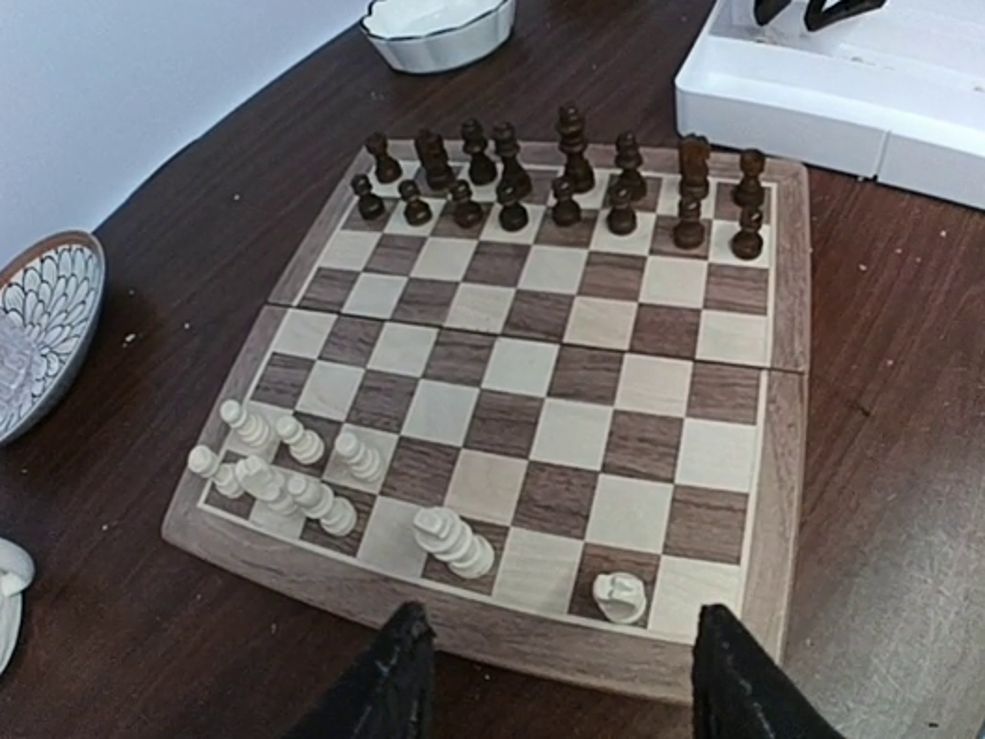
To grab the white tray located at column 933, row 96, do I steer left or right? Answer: Right.
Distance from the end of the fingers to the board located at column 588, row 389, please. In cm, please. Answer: 18.2 centimetres.
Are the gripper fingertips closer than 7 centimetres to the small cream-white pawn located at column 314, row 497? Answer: No.
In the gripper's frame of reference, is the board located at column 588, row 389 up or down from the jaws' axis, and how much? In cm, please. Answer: Down: 5.8 centimetres.
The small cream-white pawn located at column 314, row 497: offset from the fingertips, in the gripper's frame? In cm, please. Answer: Left: 10.3 centimetres / down: 8.2 centimetres / forward: 12.1 centimetres.
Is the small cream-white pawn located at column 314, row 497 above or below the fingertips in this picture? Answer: Above.
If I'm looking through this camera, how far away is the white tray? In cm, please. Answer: 36.5 centimetres.
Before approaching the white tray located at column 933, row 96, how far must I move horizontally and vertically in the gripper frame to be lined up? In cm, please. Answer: Right: 25.4 centimetres / up: 7.1 centimetres.
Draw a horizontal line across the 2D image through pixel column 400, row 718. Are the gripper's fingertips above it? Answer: Yes.
